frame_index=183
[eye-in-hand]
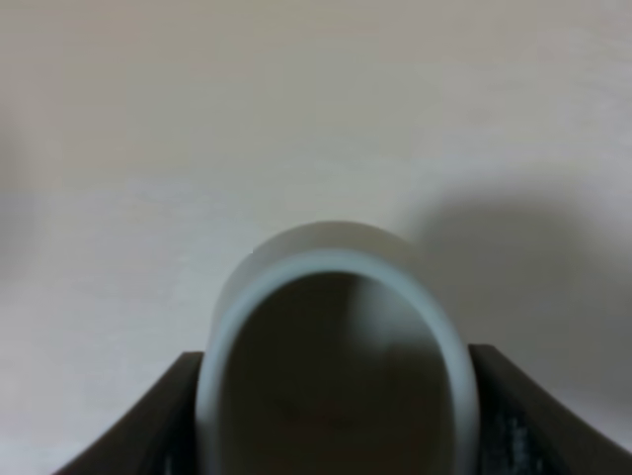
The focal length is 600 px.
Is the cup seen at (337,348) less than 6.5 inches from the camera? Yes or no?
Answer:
Yes
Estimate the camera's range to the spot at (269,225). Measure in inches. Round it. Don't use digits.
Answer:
Eight inches
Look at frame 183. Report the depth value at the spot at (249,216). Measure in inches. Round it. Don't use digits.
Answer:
Eight inches
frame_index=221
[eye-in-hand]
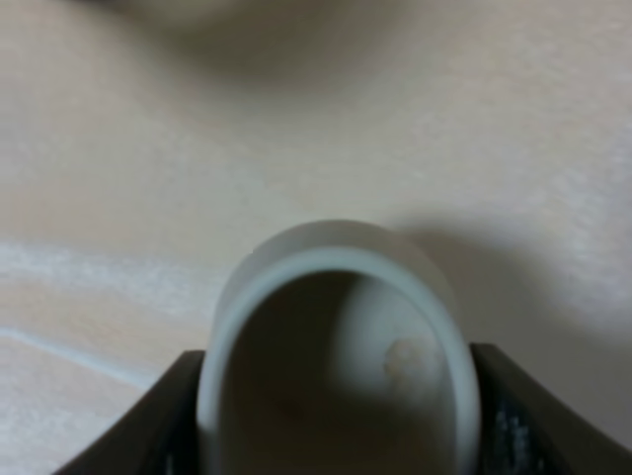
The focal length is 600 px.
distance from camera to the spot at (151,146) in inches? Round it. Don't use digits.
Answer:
Six inches
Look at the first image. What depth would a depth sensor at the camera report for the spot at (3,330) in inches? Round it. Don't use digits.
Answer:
Eight inches
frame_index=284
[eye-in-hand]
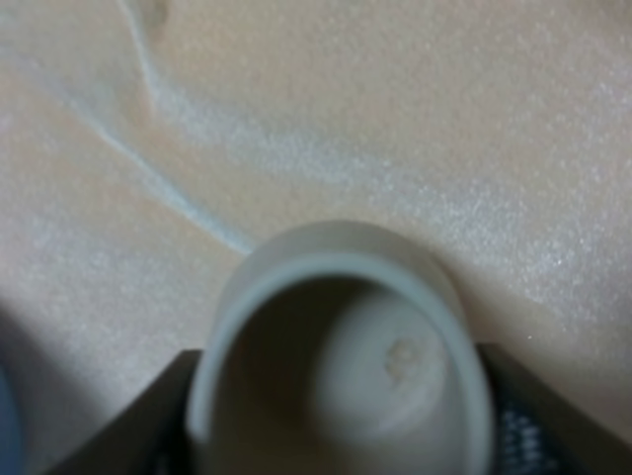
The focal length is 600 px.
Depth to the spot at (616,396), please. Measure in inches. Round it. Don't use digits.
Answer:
Six inches
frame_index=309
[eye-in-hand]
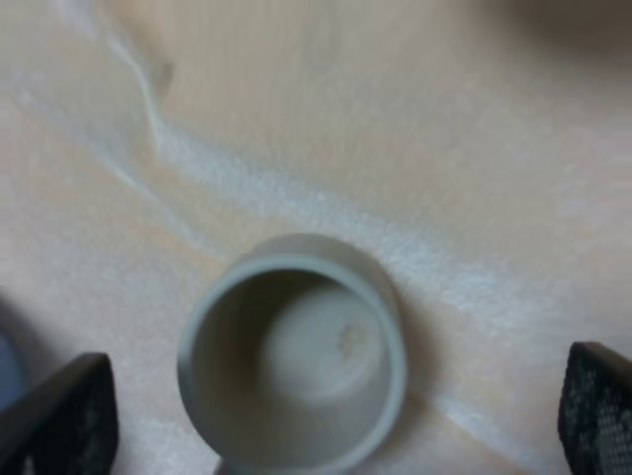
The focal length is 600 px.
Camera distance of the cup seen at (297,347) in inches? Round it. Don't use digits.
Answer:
Seven inches
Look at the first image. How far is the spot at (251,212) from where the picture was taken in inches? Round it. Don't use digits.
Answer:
Eight inches
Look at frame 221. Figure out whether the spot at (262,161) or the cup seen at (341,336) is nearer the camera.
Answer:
The cup seen at (341,336)
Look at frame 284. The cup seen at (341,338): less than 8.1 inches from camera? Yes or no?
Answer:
Yes
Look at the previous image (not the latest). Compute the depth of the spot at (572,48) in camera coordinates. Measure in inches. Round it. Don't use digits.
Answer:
Five inches
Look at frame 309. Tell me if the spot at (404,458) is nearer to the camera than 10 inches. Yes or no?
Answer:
Yes
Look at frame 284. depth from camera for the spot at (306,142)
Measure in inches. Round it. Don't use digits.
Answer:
Five inches
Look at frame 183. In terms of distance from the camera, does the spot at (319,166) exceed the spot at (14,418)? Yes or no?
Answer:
No
